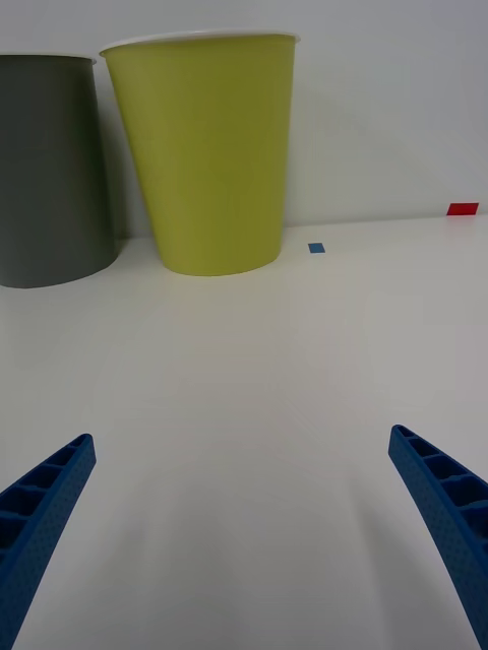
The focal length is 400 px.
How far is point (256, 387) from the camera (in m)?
0.283
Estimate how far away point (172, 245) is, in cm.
46.2
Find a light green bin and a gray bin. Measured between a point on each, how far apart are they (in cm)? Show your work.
Light green bin: at (208, 153), depth ≈ 39.1 cm
Gray bin: at (46, 173), depth ≈ 41.9 cm
Gap in the image plane ≈ 17.5 cm
Depth gap = 41.9 - 39.1 = 2.8 cm
Straight-line distance = sqrt(gap in the image plane^2 + depth gap^2) = sqrt(17.5^2 + 2.8^2) = 17.7 cm
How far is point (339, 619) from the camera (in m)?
0.155
